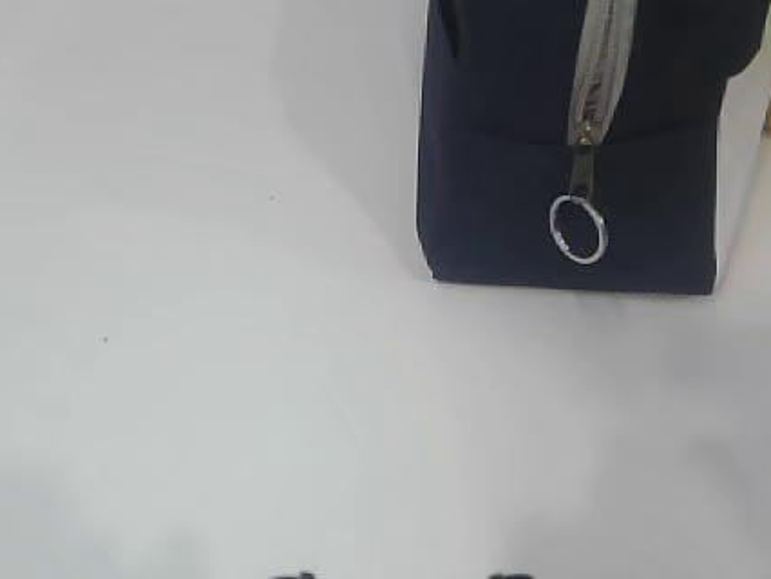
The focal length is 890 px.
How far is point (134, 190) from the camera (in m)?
0.483
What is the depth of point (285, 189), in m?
0.481
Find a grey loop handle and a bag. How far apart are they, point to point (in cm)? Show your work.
Grey loop handle: pixel (583, 203), depth ≈ 38.1 cm
Bag: pixel (590, 127), depth ≈ 35.3 cm
Gap in the image plane ≈ 2.4 cm
Depth gap = 38.1 − 35.3 = 2.8 cm
Straight-line distance = √(gap in the image plane² + depth gap²) = √(2.4² + 2.8²) = 3.7 cm
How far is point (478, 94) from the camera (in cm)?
35.1
